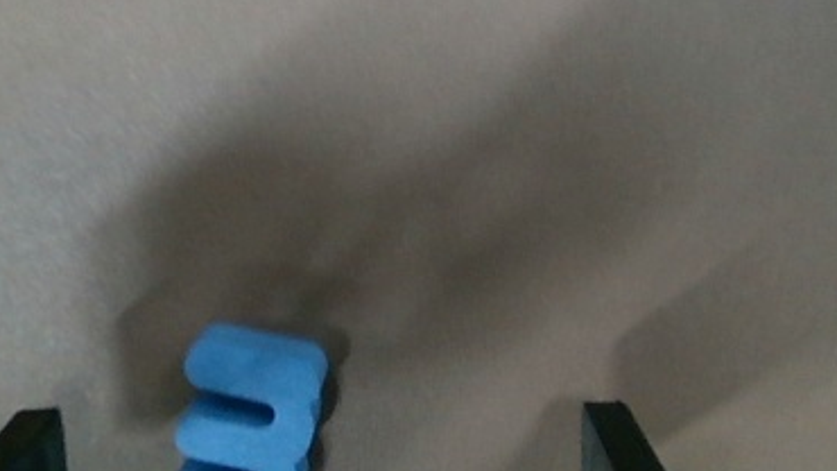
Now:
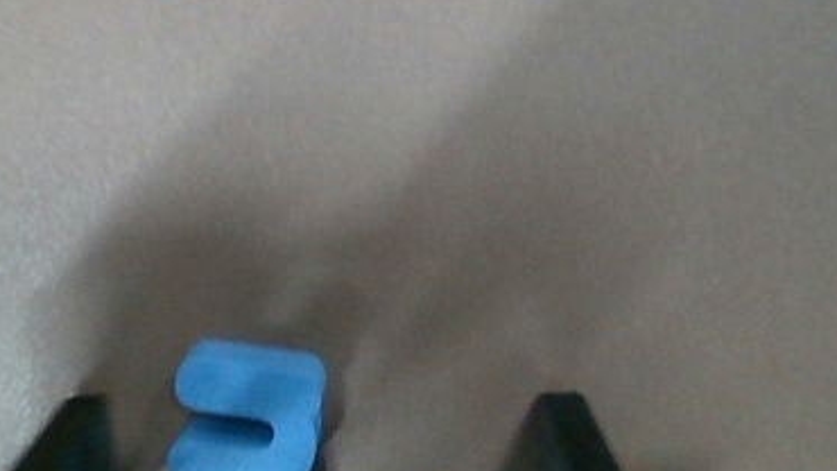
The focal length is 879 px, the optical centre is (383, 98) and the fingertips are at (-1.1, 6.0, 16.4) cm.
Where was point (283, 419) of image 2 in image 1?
[284, 403]
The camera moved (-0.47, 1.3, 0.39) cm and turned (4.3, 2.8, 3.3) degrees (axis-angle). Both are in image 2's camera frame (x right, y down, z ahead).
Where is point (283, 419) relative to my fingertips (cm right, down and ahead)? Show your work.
In image 1: (284, 403)
Lens distortion: small
Without the rotation = (284, 403) rotated by (-4.3, -2.8, -3.3) degrees = (257, 488)
Shift in y = 488 − 419 = 69 px
Pixels from centre = 488 − 98 = 390 px
Depth = (focal length × move down − pixels from centre × move ahead) / shift = (879 × 1.3 − 390 × 0.39) / 69 = (1142.7 − 152.1) / 69 = 990.6 / 69 = 14.4 cm
Right of the camera = (x − centre x) × depth / focal length = (283 − 383) × 14.4 / 879 = -1.6 cm
Down from the camera = (y − centre y) × depth / focal length = (419 − 98) × 14.4 / 879 = 5.3 cm
From the fingertips = (right, down, depth) − fingertips = (-1.6, 5.3, 14.4) − (-1.1, 6.0, 16.4) = (-0.5, -0.7, -2.0) cm
Is that point where the fingertips would close? yes
